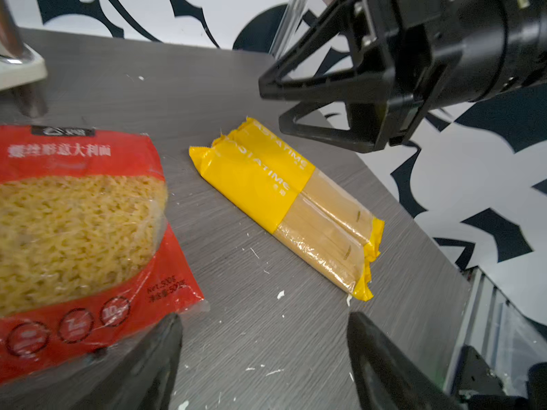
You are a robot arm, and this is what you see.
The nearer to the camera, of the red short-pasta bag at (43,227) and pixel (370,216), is the red short-pasta bag at (43,227).
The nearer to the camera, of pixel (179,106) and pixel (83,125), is pixel (83,125).
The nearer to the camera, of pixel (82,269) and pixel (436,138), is pixel (82,269).
